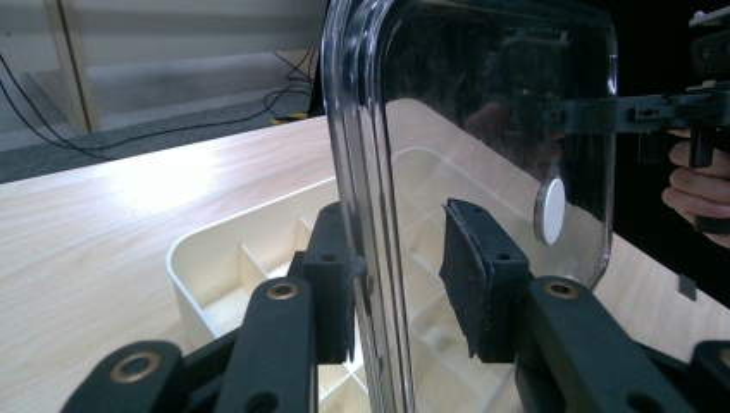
In camera coordinates, pixel (143, 71) has a depth of 148.3 cm.
Of pixel (35, 66) and pixel (126, 300), the camera is closer to pixel (126, 300).
The distance from the camera to pixel (12, 200) is 31.5 cm.
In this image, the depth of pixel (259, 269) is roughly 27.5 cm.
The segment joining pixel (109, 69) and pixel (35, 66) has a length of 27.8 cm.
Measured in 3D, the distance from pixel (12, 200) to pixel (143, 241) is 11.4 cm.
Weighing pixel (109, 69) against pixel (143, 241) for camera distance, the nearer is pixel (143, 241).
Pixel (259, 269) and pixel (143, 71) sit about 156.8 cm from each other.
